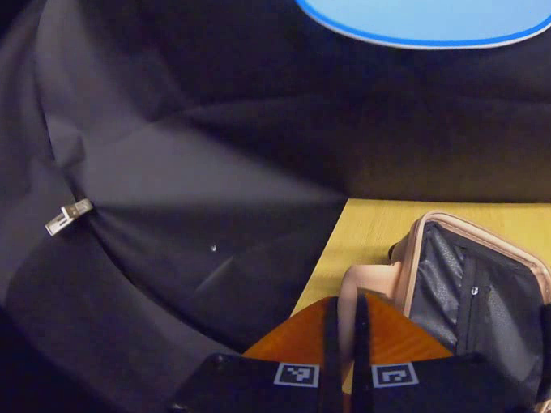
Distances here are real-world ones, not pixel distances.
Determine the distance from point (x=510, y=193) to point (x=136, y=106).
Straight line: 60.9 cm.
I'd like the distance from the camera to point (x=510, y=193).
Close to 28.1 cm.
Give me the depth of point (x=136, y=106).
Point (x=136, y=106) sits about 33.3 cm away.
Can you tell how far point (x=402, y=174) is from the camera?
That's 34.5 cm.
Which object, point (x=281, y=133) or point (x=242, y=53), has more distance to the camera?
It's point (x=281, y=133).
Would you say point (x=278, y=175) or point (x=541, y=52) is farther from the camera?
Point (x=278, y=175) is deeper.
